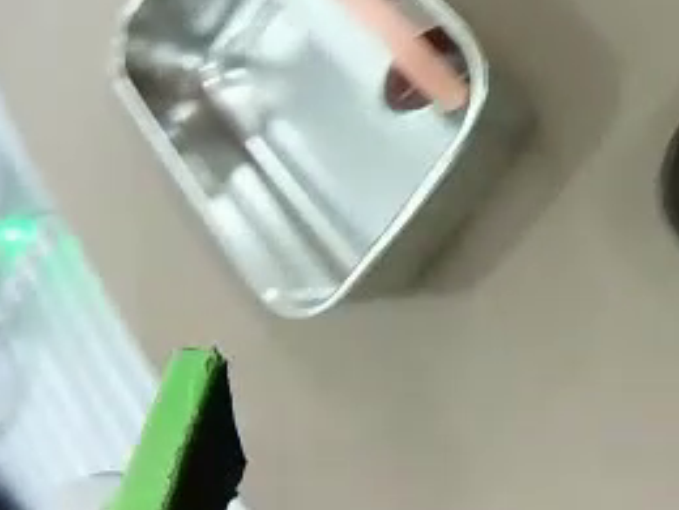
Distance from pixel (215, 477) to the steel pan at (270, 139) (mm)?

320

Distance of pixel (635, 179) from the lens (mm)?

328

depth of the steel pan at (270, 139)
Measure in mm.

438

Is pixel (215, 477) farther from the camera than pixel (22, 9)?

No.

Depth to pixel (669, 51), please. Measure in mm.

321

which is nearer, pixel (105, 24) or pixel (453, 236)

pixel (453, 236)

I'd like the distance from the camera to pixel (309, 411). Measure in mm.

416

Work out how far pixel (453, 236) is from pixel (309, 411). Measure in mm.

106

